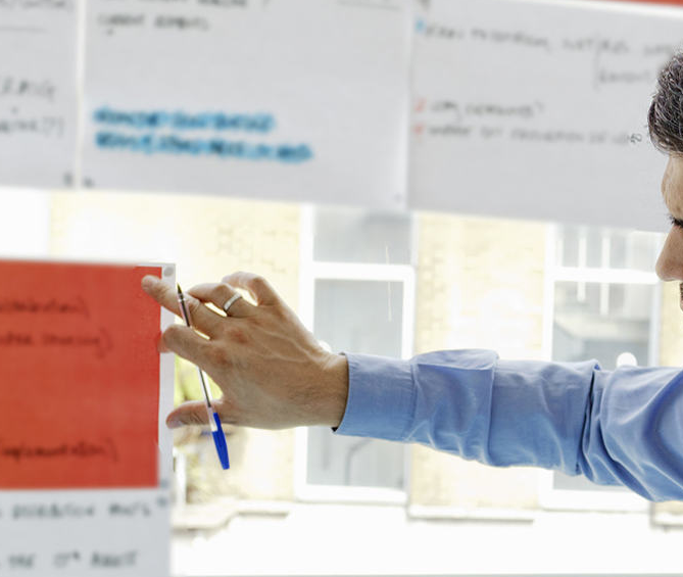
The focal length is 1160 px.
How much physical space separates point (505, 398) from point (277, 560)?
31 centimetres

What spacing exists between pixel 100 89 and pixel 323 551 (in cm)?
53

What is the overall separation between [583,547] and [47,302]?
65 centimetres

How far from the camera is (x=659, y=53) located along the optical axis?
4.04 feet

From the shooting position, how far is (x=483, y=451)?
3.78 ft

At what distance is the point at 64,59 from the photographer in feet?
3.76

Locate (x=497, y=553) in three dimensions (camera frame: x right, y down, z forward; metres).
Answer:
(0.18, 0.30, 1.29)

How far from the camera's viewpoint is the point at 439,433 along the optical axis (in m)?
1.14

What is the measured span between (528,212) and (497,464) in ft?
0.87

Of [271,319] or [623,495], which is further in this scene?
[623,495]

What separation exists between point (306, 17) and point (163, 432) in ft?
1.42

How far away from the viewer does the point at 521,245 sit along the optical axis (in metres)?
1.27

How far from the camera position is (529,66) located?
1.21m

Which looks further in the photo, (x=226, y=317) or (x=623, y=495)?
(x=623, y=495)

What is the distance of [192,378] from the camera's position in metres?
1.19

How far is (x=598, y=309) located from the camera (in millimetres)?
1304

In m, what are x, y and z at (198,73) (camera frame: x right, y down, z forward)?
(-0.14, -0.21, 1.16)

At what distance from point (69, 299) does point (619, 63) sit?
61cm

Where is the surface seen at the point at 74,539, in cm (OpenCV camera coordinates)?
(-26, 25, 115)

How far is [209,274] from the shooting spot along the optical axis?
121 cm
